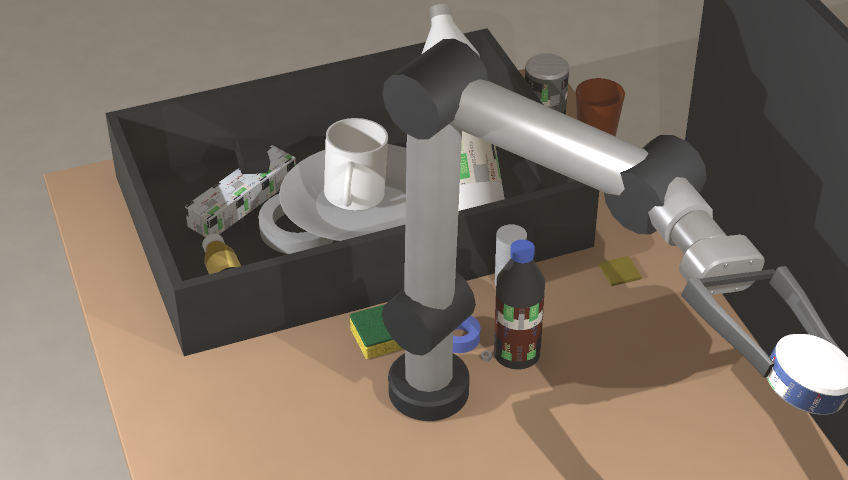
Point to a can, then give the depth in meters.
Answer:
[809,374], 1.539 meters

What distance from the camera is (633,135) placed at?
3.547 m

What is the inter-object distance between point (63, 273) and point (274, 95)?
40.22 inches

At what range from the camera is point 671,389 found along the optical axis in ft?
6.739

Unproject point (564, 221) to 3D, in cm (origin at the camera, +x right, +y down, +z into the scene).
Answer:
(19.5, -2.6, 220.4)

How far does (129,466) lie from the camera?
6.433 feet

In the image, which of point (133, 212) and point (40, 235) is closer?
point (133, 212)

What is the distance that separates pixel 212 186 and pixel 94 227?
185mm

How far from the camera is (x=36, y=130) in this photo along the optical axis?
3.564 m

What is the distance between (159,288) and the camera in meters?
2.182

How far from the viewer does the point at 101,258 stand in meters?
2.243

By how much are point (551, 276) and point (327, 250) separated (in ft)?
1.102

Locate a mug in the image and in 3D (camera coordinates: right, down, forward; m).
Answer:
(355, 163), at (-0.095, -0.106, 2.198)

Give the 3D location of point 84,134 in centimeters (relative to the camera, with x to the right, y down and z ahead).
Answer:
(-76.0, -23.6, 355.3)

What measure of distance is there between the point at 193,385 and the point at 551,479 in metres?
0.482

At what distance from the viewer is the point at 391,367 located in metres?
2.039

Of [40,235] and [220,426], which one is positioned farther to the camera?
[40,235]

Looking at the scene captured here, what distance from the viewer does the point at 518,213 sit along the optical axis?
2.160 meters

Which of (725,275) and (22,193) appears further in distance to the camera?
(22,193)
